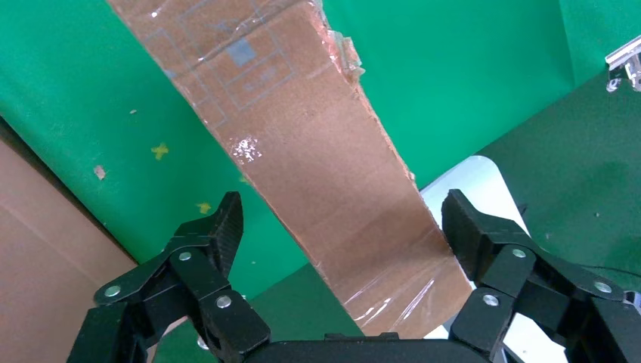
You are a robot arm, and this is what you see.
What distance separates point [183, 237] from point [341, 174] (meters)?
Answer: roughly 0.064 meters
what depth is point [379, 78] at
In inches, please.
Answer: roughly 14.5 inches
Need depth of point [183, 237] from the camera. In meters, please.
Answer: roughly 0.123 meters
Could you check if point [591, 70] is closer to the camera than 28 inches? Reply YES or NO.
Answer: YES
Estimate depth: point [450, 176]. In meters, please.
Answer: roughly 0.443 meters
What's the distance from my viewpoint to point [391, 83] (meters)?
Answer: roughly 0.373 meters
